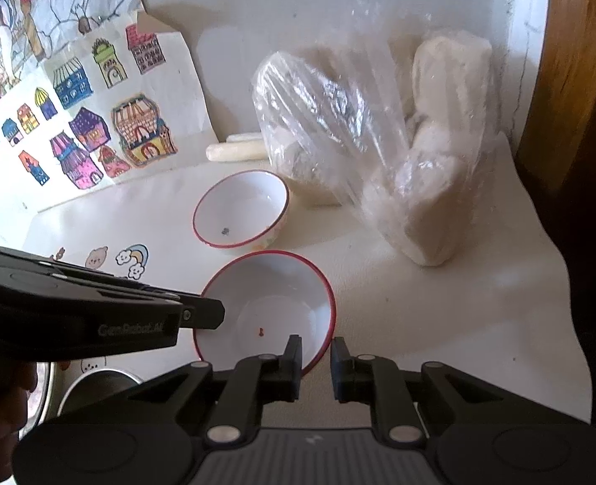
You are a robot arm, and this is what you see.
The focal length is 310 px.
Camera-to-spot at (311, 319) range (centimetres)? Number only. 16.8
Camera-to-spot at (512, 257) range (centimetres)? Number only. 21.1
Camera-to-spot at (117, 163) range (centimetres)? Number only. 38.1
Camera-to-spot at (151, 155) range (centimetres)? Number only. 37.4
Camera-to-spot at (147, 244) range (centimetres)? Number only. 31.7
